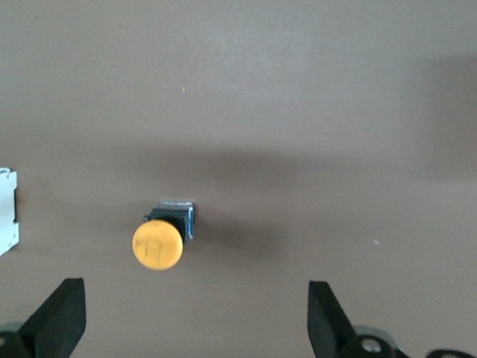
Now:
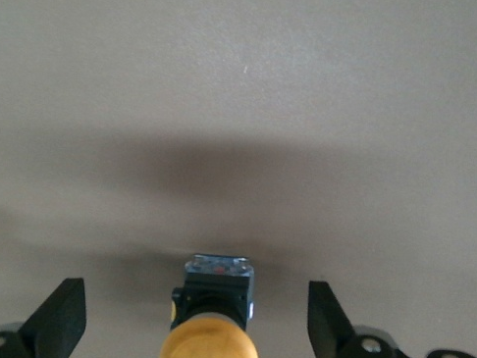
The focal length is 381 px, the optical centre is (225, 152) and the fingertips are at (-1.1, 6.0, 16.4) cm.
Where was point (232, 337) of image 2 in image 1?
[167, 229]
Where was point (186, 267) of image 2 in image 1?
[154, 207]
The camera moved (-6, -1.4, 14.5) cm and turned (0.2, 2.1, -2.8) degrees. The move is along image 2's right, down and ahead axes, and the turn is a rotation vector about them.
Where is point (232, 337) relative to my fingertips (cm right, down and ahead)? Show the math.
In image 1: (167, 229)
Lens distortion: small
Without the rotation = (167, 229) rotated by (-0.2, -2.1, 2.8) degrees = (149, 228)
Parallax in y = 228 - 337 = -109 px
Pixels from centre = 228 - 152 = 76 px
Depth = (focal length * move down - pixels from centre * move ahead) / parallax = (381 * (-1.4) - 76 * 14.5) / (-109) = (-533.4 - 1102) / (-109) = -1635.4 / (-109) = 15.0 cm
Right of the camera = (x - centre x) * depth / focal length = (232 - 225) * 15.0 / 381 = 0.3 cm
Down from the camera = (y - centre y) * depth / focal length = (337 - 152) * 15.0 / 381 = 7.3 cm
Offset = (right, down, depth) - fingertips = (0.3, 7.3, 15.0) - (-1.1, 6.0, 16.4) = (1.4, 1.3, -1.4) cm
Between the fingers? maybe
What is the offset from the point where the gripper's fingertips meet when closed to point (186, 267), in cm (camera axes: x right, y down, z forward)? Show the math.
In image 1: (154, 207)
Lens distortion: small
Without the rotation = (154, 207) rotated by (-0.2, -2.1, 2.8) degrees = (137, 205)
Parallax in y = 205 - 267 = -62 px
Pixels from centre = 205 - 152 = 53 px
Depth = (focal length * move down - pixels from centre * move ahead) / parallax = (381 * (-1.4) - 53 * 14.5) / (-62) = (-533.4 - 768.5) / (-62) = -1301.9 / (-62) = 21.0 cm
Right of the camera = (x - centre x) * depth / focal length = (186 - 225) * 21.0 / 381 = -2.1 cm
Down from the camera = (y - centre y) * depth / focal length = (267 - 152) * 21.0 / 381 = 6.3 cm
Offset = (right, down, depth) - fingertips = (-2.1, 6.3, 21.0) - (-1.1, 6.0, 16.4) = (-1.0, 0.3, 4.6) cm
Between the fingers? no
